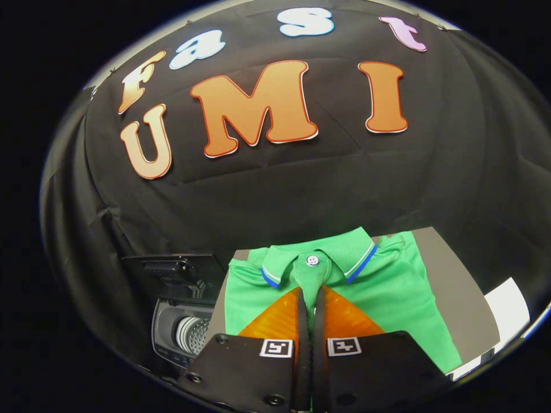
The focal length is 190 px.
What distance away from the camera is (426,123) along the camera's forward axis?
404 millimetres

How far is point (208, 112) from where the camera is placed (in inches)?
19.33

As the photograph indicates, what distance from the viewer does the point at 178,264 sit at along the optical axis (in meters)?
0.387

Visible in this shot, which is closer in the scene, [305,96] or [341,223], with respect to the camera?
[305,96]

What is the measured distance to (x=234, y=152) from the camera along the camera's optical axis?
22.41 inches

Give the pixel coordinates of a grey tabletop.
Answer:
(455, 287)

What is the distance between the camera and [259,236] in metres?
0.737

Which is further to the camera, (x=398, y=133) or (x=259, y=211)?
(x=259, y=211)

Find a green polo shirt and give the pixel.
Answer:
[398,287]

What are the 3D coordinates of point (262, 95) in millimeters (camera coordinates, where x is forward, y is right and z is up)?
(453, -58, 375)

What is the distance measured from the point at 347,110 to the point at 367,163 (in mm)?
207

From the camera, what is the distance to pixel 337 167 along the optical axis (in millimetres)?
554

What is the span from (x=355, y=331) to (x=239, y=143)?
23.23 inches

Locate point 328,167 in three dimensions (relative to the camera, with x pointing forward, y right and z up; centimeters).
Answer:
(55.8, 16.5, 14.5)

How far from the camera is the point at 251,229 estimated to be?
2.372 ft

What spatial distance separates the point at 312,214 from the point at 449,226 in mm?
699

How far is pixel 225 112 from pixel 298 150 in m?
0.275

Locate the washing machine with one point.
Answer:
(182,332)

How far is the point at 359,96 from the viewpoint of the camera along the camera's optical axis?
0.414m

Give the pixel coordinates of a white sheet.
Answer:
(507, 310)
